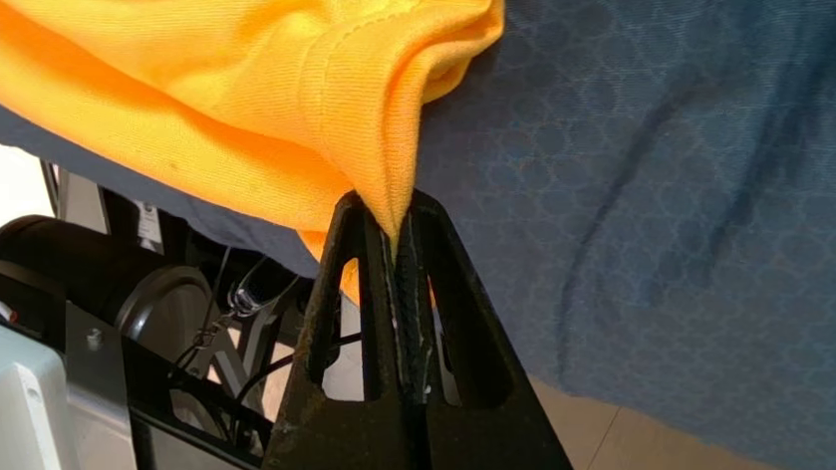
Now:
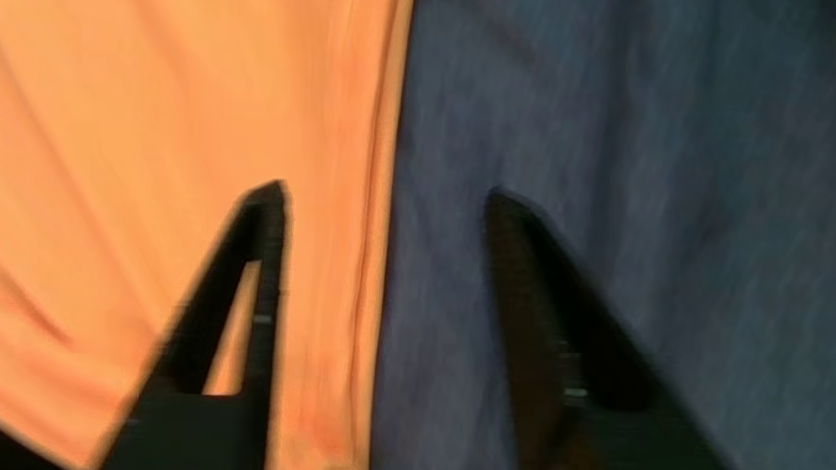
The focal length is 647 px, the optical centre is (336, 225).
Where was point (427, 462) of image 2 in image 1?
[609, 97]
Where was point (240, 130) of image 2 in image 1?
out of view
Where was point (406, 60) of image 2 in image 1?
out of view
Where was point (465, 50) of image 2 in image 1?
out of view
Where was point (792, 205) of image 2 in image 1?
out of view
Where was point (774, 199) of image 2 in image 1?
out of view
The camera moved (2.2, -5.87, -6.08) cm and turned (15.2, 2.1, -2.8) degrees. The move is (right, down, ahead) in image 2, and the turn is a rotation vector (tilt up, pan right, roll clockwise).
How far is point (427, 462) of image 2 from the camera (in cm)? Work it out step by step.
Same point in image 1: (609, 97)
Lens distortion: small
Without the rotation = (609, 97) rotated by (-15.2, -2.1, 2.8) degrees = (579, 283)
Parallax in y = 283 − 462 = -179 px
Pixels from centre = 283 − 225 = 58 px
Depth = (focal length × move down − pixels from centre × move ahead) ÷ parallax = (647 × (-5.87) − 58 × (-6.08)) ÷ (-179) = (-3797.89 − (-352.64)) ÷ (-179) = -3445.25 ÷ (-179) = 19.2 cm
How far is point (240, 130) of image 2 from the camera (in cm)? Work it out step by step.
Same point in image 1: out of view, so can't triangulate
Depth by eye ≈ 18.7 cm
